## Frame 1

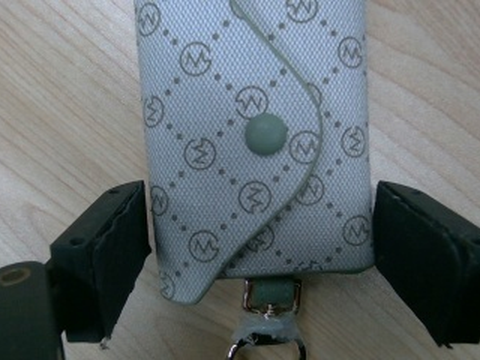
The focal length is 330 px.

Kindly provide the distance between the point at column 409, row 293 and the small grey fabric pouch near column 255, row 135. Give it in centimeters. 5.1 cm
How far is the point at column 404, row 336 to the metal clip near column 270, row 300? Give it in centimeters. 5.0 cm
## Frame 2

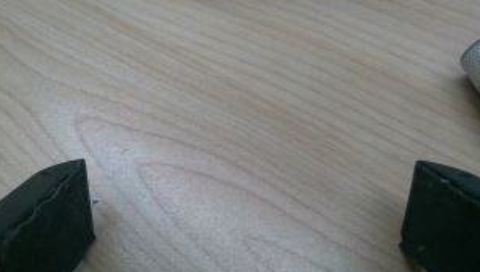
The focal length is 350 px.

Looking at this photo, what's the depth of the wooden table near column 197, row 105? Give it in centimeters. 11.7 cm
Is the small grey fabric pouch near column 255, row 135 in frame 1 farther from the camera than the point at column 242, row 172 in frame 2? no
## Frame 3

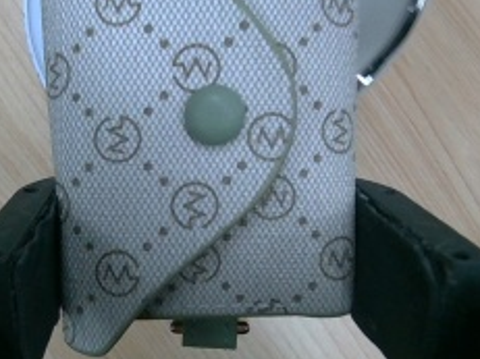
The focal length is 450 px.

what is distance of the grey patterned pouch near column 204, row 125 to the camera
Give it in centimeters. 7.6 cm
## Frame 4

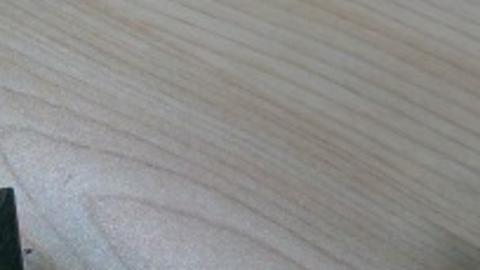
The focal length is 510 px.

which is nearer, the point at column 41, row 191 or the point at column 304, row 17 the point at column 41, row 191
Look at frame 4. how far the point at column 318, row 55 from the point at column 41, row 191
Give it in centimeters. 7.2 cm
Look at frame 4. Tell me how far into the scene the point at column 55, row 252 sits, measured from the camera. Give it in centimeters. 9.7 cm
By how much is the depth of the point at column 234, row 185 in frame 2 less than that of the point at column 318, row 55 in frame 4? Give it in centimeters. 2.5 cm
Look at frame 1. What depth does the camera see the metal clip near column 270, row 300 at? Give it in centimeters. 9.9 cm
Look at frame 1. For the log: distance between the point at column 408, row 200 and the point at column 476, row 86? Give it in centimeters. 5.7 cm
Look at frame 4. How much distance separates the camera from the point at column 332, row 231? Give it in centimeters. 10.3 cm
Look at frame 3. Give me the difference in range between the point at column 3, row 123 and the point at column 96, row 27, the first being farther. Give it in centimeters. 13.5 cm
